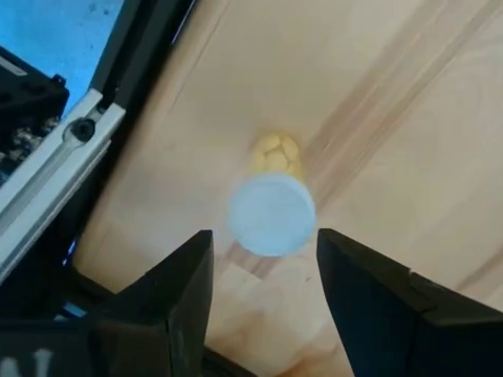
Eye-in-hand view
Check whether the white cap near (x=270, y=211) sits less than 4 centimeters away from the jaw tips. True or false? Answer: true
